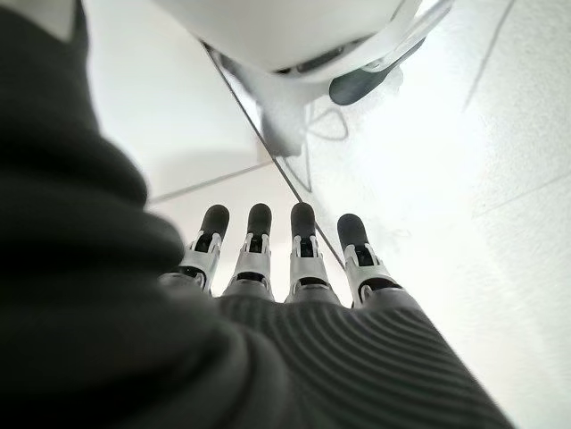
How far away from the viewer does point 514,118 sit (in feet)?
1.510

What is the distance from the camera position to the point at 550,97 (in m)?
0.433

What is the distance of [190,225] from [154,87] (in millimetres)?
192

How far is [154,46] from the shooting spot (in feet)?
1.239

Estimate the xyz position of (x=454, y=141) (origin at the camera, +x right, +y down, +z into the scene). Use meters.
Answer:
(0.366, -0.140, 0.503)

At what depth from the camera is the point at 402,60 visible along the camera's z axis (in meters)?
0.493

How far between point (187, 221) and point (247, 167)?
7.72 inches

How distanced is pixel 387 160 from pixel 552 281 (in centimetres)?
39.4

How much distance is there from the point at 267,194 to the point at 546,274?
569mm

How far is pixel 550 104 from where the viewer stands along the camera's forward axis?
0.436m

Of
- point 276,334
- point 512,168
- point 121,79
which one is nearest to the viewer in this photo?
point 276,334

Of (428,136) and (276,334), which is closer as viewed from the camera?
(276,334)

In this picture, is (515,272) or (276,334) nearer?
(276,334)

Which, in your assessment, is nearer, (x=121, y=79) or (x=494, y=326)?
(x=121, y=79)

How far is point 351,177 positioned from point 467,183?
217mm

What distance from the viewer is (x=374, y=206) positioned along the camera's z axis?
0.587m

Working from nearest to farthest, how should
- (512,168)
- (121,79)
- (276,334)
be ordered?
1. (276,334)
2. (121,79)
3. (512,168)

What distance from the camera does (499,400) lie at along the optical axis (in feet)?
1.942

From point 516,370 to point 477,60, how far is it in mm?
648

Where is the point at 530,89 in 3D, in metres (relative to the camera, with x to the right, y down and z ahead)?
(0.460, -0.215, 0.441)

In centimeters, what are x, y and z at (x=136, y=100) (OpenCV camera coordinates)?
(-13.4, -12.3, 28.3)

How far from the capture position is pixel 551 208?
1.554 ft

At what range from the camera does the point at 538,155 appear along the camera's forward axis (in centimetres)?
46.1
